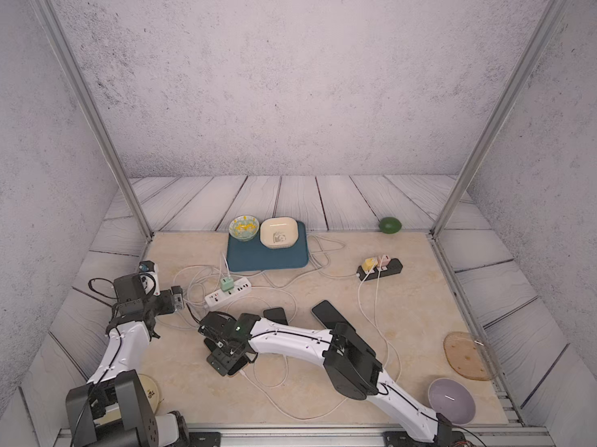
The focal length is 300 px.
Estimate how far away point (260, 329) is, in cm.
65.1
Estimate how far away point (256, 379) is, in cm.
85.6
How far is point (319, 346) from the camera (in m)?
0.571
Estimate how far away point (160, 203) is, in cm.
116.8
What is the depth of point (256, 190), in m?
1.128
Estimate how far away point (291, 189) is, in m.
1.123
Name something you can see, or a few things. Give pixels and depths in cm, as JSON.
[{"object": "dark blue mat", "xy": [250, 254], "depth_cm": 114.3}, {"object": "yellow charger plug", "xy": [369, 264], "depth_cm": 103.4}, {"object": "small patterned bowl", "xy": [243, 227], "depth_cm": 121.2}, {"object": "cream square dish", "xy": [279, 232], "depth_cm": 119.4}, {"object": "black power strip", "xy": [393, 267], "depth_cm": 108.7}, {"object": "green round fruit", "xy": [388, 225], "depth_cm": 120.3}]
